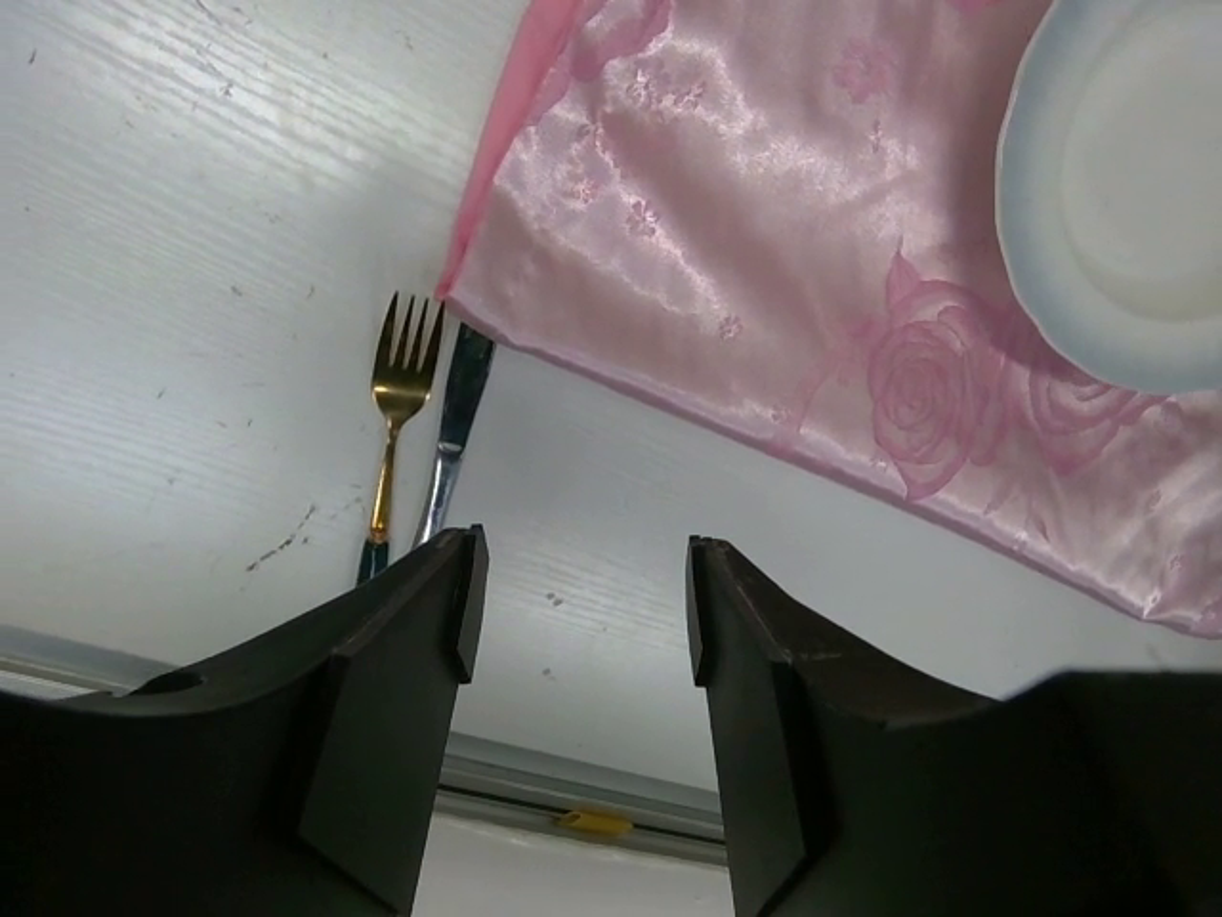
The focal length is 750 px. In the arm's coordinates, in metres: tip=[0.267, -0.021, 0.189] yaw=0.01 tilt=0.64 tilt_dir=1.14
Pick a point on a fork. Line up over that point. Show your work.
Fork: pixel (405, 367)
Where the gripper would land: (468, 378)
Gap right in the picture ~ -0.025 m
Gap up in the picture ~ 0.006 m
Picture right, in the arm's axes = (cos(yaw), sin(yaw)) = (cos(0.01), sin(0.01)) = (1.000, 0.010)
Picture up, in the arm's axes = (-sin(yaw), cos(yaw)) = (-0.010, 1.000)
Move = gap right * picture right + gap up * picture up = -0.025 * (1.000, 0.010) + 0.006 * (-0.010, 1.000) = (-0.025, 0.006) m
Target = tip + move = (0.267, -0.021) + (-0.025, 0.006) = (0.242, -0.015) m
Distance to move = sqrt((-0.025)**2 + 0.006**2) = 0.026 m
Already lined up (within 0.02 m)? 0.026 >= 0.02, so no
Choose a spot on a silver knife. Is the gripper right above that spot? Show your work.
Silver knife: pixel (472, 348)
Where the gripper would land: (468, 378)
Gap right in the picture ~ 0.002 m
Gap up in the picture ~ 0.013 m
Picture right, in the arm's axes = (cos(yaw), sin(yaw)) = (cos(0.01), sin(0.01)) = (1.000, 0.010)
Picture up, in the arm's axes = (-sin(yaw), cos(yaw)) = (-0.010, 1.000)
Move = gap right * picture right + gap up * picture up = 0.002 * (1.000, 0.010) + 0.013 * (-0.010, 1.000) = (0.002, 0.013) m
Target = tip + move = (0.267, -0.021) + (0.002, 0.013) = (0.269, -0.008) m
Distance to move = sqrt(0.002**2 + 0.013**2) = 0.013 m
Lined up (within 0.02 m)? 0.013 < 0.02, so yes
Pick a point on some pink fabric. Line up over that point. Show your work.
Pink fabric: pixel (728, 214)
Where the gripper would land: (468, 378)
Gap right in the picture ~ 0.112 m
Gap up in the picture ~ 0.066 m
Picture right, in the arm's axes = (cos(yaw), sin(yaw)) = (cos(0.01), sin(0.01)) = (1.000, 0.010)
Picture up, in the arm's axes = (-sin(yaw), cos(yaw)) = (-0.010, 1.000)
Move = gap right * picture right + gap up * picture up = 0.112 * (1.000, 0.010) + 0.066 * (-0.010, 1.000) = (0.111, 0.067) m
Target = tip + move = (0.267, -0.021) + (0.111, 0.067) = (0.378, 0.046) m
Distance to move = sqrt(0.111**2 + 0.067**2) = 0.130 m
Already lined up (within 0.02 m)? 0.130 >= 0.02, so no
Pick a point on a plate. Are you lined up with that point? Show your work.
Plate: pixel (1110, 153)
Where the gripper would land: (468, 378)
Gap right in the picture ~ 0.314 m
Gap up in the picture ~ 0.097 m
Picture right, in the arm's axes = (cos(yaw), sin(yaw)) = (cos(0.01), sin(0.01)) = (1.000, 0.010)
Picture up, in the arm's axes = (-sin(yaw), cos(yaw)) = (-0.010, 1.000)
Move = gap right * picture right + gap up * picture up = 0.314 * (1.000, 0.010) + 0.097 * (-0.010, 1.000) = (0.313, 0.100) m
Target = tip + move = (0.267, -0.021) + (0.313, 0.100) = (0.580, 0.079) m
Distance to move = sqrt(0.313**2 + 0.100**2) = 0.329 m
Lined up (within 0.02 m)? 0.329 >= 0.02, so no
